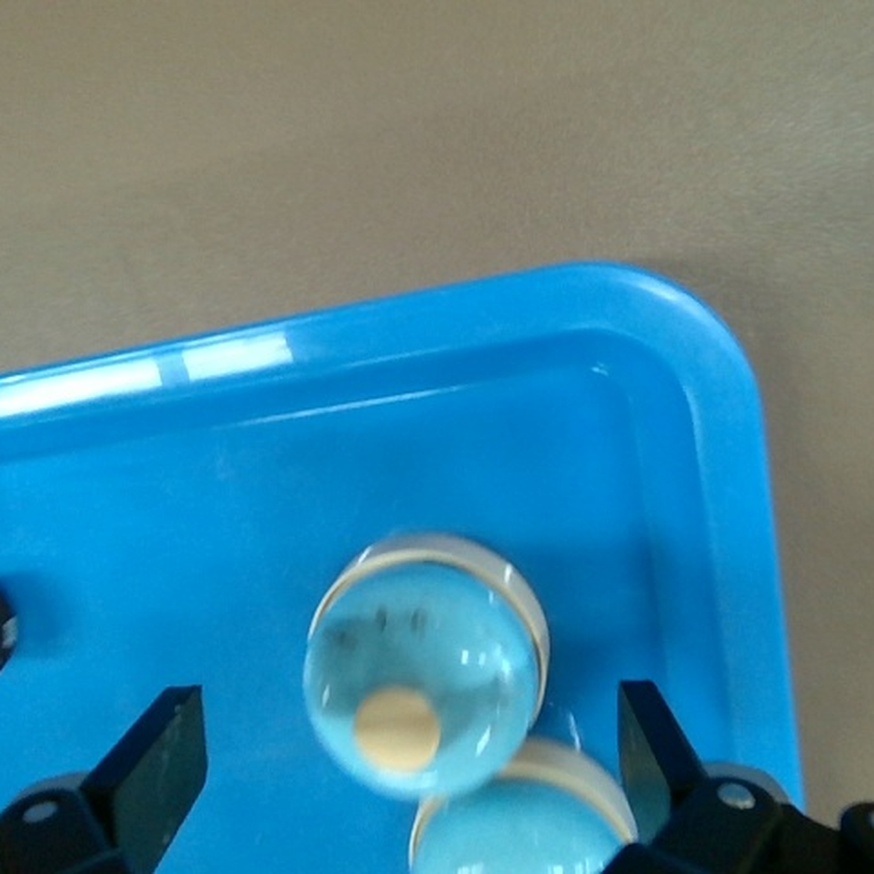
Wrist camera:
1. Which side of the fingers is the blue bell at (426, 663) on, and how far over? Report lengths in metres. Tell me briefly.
Around 0.004 m to the right.
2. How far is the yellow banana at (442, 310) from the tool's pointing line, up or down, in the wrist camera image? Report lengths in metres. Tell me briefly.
I can't find the yellow banana in this picture.
